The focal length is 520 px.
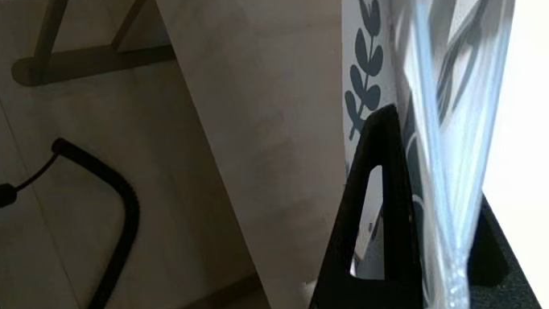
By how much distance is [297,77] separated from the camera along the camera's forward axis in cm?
18.9

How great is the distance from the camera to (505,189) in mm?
212

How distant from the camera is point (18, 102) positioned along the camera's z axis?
3.114 ft

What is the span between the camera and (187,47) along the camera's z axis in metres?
0.225

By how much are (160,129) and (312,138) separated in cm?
88.0

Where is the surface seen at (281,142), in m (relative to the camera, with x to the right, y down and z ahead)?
(0.003, -0.005, 0.193)

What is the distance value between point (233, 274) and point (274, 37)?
880 millimetres

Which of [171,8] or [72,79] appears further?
[72,79]

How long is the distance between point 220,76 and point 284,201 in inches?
2.18

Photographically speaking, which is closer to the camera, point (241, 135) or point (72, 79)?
point (241, 135)

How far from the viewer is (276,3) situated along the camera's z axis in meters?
0.190

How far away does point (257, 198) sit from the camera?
0.214 meters

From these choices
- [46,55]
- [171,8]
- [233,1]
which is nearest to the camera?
[233,1]

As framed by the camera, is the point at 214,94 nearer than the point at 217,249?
Yes

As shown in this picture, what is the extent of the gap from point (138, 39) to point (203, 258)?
424 millimetres

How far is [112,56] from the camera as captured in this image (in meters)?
1.034

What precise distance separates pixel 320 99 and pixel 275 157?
28 mm

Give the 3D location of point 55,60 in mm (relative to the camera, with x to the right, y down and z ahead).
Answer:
(-382, -169, 991)

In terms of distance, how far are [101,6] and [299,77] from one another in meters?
0.958

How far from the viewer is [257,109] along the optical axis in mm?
197

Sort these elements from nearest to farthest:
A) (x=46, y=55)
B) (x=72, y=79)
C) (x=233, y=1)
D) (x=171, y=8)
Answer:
(x=233, y=1), (x=171, y=8), (x=46, y=55), (x=72, y=79)

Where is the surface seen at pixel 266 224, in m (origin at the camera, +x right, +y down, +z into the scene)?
(-0.002, 0.028, 0.214)

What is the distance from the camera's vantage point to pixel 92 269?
3.058 feet
